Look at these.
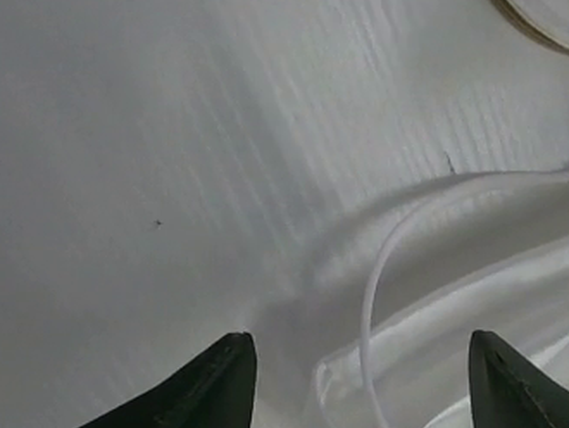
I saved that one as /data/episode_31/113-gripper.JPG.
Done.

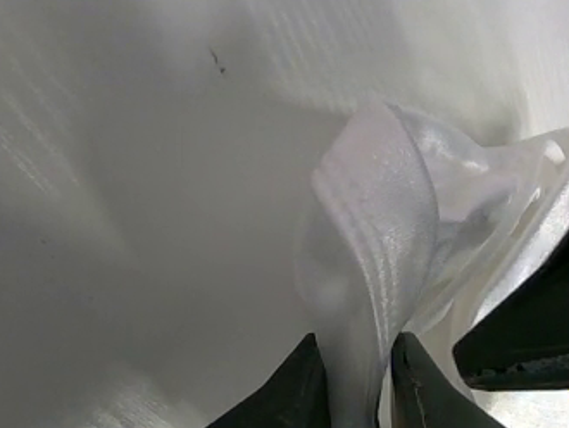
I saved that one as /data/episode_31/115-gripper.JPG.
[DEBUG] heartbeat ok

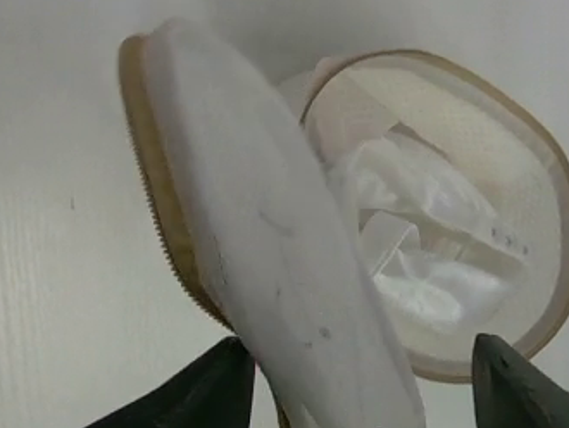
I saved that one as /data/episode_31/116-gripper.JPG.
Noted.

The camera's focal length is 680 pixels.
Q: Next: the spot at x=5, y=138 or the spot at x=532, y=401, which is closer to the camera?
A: The spot at x=532, y=401.
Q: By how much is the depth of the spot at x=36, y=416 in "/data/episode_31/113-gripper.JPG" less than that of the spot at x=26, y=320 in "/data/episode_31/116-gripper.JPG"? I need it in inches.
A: 6.8 inches.
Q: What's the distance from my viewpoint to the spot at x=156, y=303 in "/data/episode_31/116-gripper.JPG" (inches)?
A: 14.9 inches.
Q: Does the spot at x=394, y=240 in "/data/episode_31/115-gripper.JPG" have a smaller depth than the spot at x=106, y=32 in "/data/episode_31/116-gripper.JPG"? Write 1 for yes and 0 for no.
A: 1
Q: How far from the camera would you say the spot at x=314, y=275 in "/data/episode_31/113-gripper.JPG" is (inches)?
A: 7.6 inches.
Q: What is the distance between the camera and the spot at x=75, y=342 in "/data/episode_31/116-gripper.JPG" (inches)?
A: 14.4 inches.
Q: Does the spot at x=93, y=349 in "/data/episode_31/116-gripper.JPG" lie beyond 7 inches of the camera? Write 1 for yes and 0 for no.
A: 1
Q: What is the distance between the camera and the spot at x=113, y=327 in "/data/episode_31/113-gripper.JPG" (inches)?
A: 7.1 inches.
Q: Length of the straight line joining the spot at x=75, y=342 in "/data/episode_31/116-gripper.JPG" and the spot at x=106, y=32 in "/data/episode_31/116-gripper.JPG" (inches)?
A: 6.3 inches.
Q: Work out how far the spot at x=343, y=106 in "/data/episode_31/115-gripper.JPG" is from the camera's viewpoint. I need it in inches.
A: 6.8 inches.
